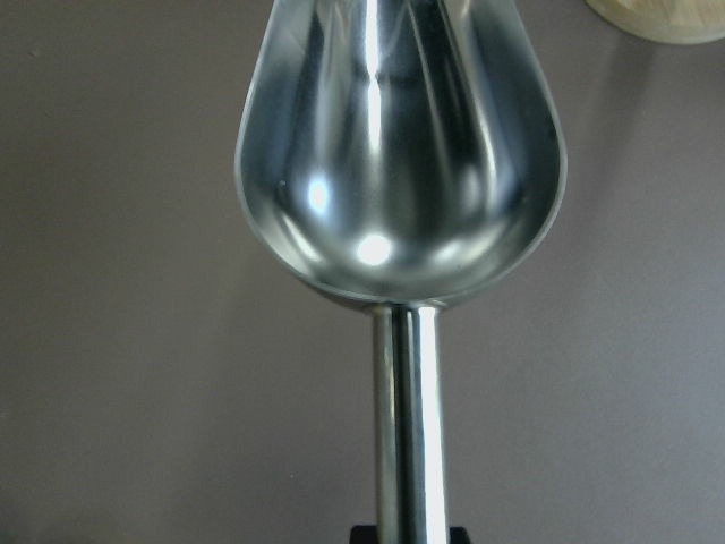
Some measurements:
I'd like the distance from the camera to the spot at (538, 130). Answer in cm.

15.4 cm

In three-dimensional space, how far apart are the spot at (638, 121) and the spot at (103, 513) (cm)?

39.4 cm

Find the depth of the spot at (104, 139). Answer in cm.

33.1 cm

